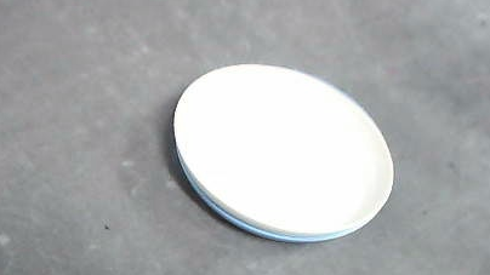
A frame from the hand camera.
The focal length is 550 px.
the white plate at 281,150_width: 7.9 inches
depth at the blue plate at 218,211: 18.1 inches
